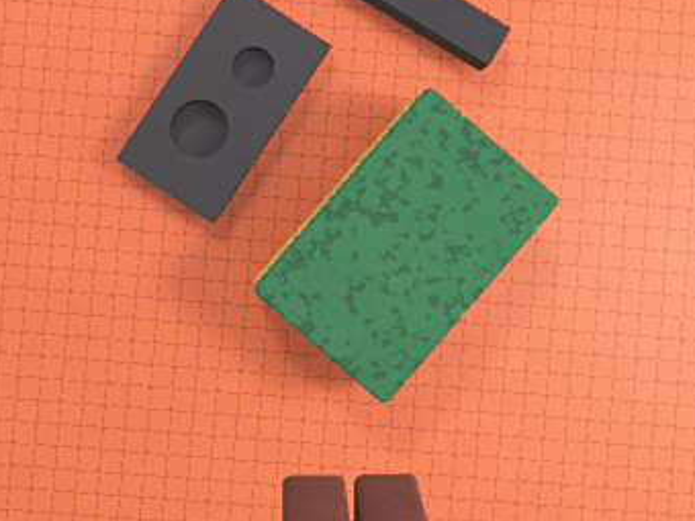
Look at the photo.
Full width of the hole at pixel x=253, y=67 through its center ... 1.5 centimeters
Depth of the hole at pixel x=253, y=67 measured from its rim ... 0.6 centimeters
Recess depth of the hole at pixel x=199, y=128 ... 0.8 centimeters
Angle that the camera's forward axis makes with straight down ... 6 degrees
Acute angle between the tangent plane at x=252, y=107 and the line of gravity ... 90 degrees
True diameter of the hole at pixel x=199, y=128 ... 2.1 centimeters
